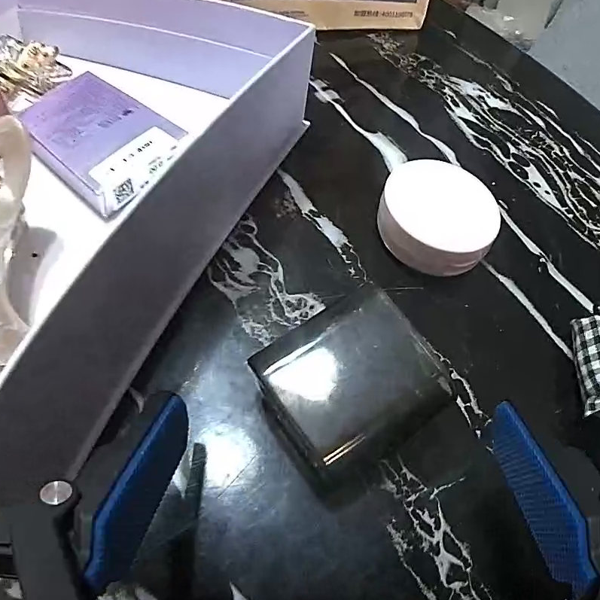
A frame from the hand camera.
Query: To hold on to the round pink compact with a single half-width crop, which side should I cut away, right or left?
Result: left
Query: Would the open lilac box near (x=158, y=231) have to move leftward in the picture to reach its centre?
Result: no
